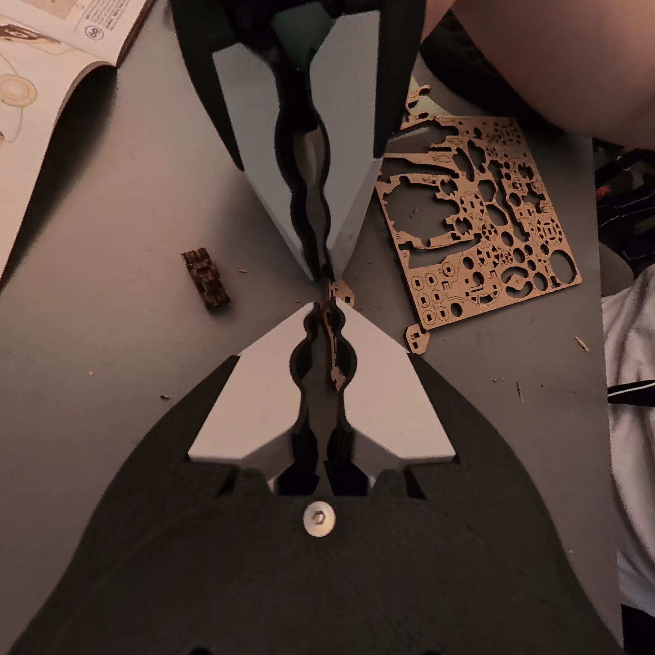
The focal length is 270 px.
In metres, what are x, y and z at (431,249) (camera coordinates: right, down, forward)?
(0.075, -0.057, 0.199)

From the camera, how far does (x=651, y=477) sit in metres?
0.20

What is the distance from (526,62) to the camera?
20.6cm

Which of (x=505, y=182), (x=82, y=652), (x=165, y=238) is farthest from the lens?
(x=505, y=182)

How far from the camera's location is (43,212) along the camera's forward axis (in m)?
0.13

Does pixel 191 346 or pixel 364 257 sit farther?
pixel 364 257

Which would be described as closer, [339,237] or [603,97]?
[339,237]

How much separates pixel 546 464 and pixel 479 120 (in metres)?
0.28

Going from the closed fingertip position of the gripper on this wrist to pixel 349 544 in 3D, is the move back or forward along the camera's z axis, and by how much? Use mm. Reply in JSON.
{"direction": "back", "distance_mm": 106}

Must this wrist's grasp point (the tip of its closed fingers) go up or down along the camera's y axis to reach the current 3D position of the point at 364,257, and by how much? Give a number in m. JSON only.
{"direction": "up", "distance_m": 0.032}

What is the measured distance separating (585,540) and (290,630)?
0.846 ft

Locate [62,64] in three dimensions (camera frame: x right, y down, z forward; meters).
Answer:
(-0.126, -0.125, 0.131)

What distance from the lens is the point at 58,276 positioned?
0.417 feet

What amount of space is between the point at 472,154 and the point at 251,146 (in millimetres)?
208

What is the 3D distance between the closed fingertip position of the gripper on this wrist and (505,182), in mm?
204

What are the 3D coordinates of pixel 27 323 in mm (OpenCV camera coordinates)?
(-131, -2, 120)

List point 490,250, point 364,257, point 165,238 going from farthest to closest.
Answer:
point 490,250 > point 364,257 > point 165,238

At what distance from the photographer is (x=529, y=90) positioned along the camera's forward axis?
22.7 cm

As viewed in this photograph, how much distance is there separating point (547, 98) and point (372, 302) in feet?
0.78

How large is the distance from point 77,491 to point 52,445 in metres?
0.02

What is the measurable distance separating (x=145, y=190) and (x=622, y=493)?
390 millimetres

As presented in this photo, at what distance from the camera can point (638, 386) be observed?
0.694 feet

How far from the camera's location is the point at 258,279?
0.16m

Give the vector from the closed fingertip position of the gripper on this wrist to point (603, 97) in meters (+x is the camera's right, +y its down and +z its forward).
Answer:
(0.217, -0.166, 0.063)

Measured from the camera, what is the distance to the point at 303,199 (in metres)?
0.14

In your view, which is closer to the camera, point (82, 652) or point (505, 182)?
point (82, 652)

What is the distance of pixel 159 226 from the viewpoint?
0.477 feet
